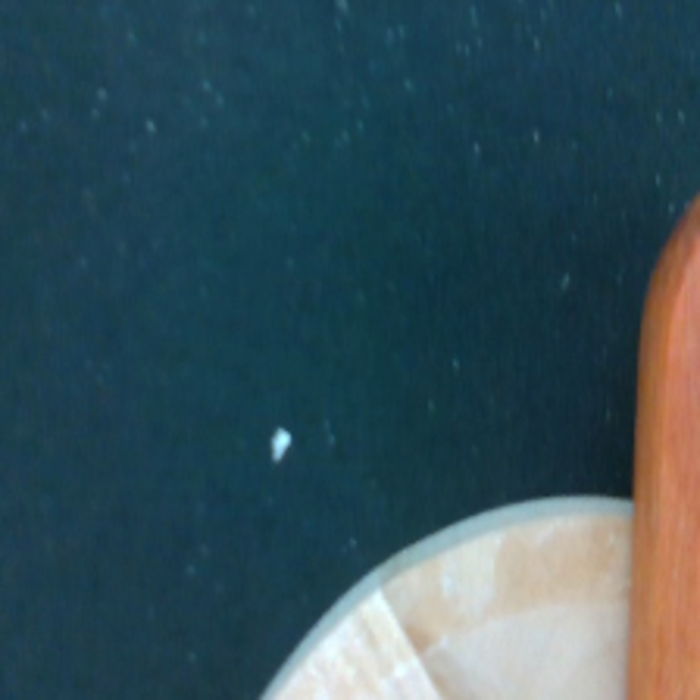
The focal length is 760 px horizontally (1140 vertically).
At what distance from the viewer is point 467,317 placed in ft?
0.358

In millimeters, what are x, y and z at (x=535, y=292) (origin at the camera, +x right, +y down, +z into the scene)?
(25, -6, 109)

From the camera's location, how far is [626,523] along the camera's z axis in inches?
3.90

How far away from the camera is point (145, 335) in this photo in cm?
10.9

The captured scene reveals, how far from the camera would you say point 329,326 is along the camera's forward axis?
0.358ft

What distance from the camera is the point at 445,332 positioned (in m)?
0.109

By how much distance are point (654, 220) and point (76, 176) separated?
0.265 feet

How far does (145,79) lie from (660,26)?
7.1cm

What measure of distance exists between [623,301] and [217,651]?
6.7 centimetres

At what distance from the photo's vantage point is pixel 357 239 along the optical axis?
0.356ft

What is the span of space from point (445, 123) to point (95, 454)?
59 mm

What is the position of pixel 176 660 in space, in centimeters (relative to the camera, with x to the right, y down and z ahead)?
(-2.7, 3.0, 11.1)

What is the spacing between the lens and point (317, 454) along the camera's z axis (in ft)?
0.361

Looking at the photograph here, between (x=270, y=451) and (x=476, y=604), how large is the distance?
32 mm

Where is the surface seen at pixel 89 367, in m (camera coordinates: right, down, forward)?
(-0.039, 0.002, 0.110)

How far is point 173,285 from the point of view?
109mm

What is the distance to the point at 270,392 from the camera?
0.110 meters
